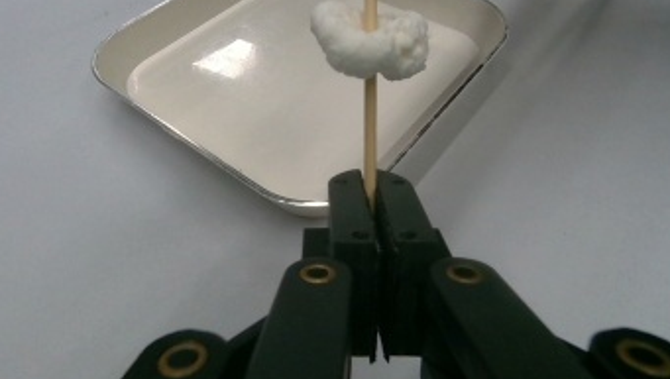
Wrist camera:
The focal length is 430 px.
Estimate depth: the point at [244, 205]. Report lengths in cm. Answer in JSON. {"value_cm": 16.0}
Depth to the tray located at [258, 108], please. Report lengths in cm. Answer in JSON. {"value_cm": 18.8}
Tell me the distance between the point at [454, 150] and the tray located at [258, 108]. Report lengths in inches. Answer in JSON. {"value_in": 3.4}
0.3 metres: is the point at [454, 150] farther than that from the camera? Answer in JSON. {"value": false}
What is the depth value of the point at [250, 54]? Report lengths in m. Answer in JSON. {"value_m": 0.211}
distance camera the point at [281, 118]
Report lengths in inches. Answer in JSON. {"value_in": 7.3}
